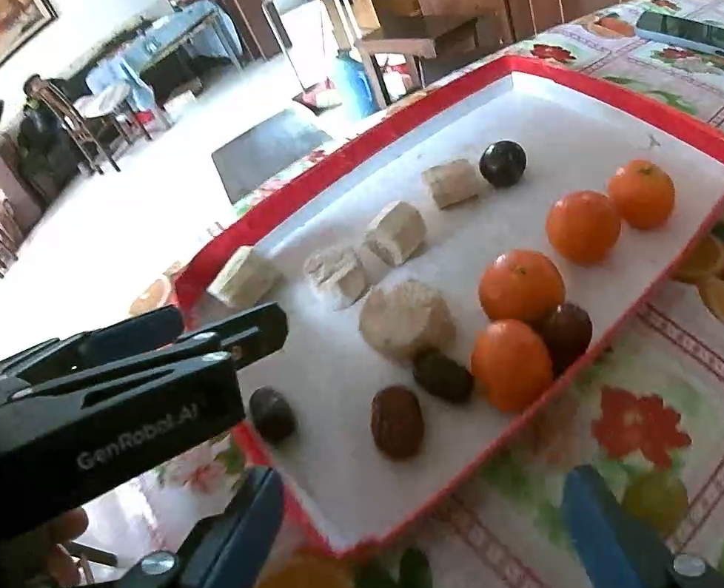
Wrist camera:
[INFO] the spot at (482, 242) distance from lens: 22.5 cm
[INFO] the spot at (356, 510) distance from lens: 16.2 cm
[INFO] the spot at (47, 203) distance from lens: 327.5 cm
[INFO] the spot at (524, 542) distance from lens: 13.6 cm
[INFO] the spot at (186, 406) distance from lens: 9.9 cm
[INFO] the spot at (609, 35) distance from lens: 34.8 cm
